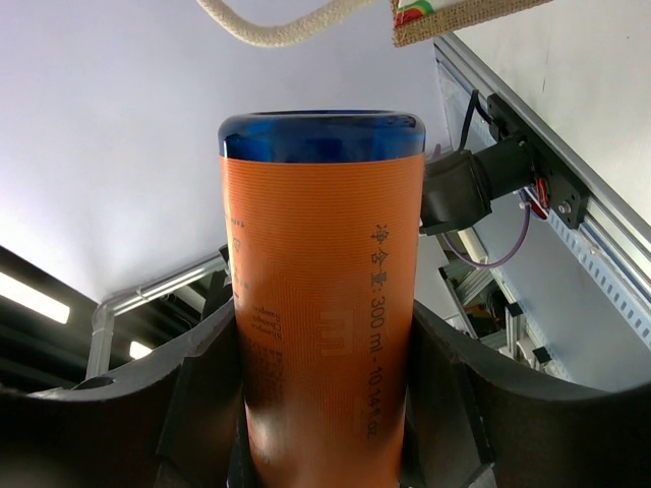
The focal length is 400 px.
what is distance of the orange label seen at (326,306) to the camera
The camera is 9.4 cm from the orange label seen at (326,306).

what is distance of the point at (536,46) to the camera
The camera is 38.2 cm from the point at (536,46).

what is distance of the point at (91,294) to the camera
The camera is 95.5 cm from the point at (91,294).

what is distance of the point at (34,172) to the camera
The camera is 68.3 cm from the point at (34,172).

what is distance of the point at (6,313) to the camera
The camera is 192.7 cm from the point at (6,313).

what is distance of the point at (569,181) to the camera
The camera is 40.6 cm from the point at (569,181).

